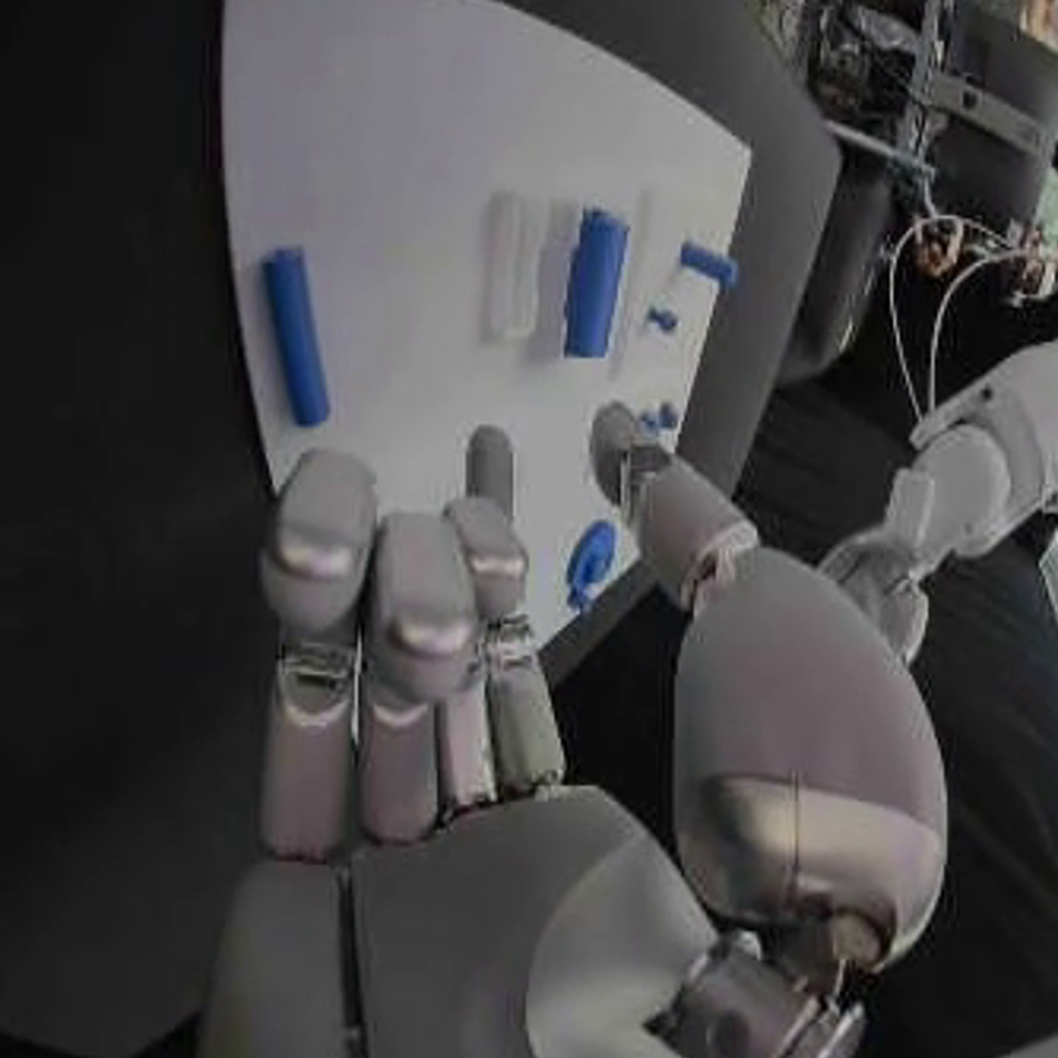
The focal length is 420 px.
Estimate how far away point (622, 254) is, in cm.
19.4
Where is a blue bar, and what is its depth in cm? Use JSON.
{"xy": [286, 280], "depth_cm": 10.3}
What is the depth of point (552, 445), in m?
0.280
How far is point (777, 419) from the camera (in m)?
2.096
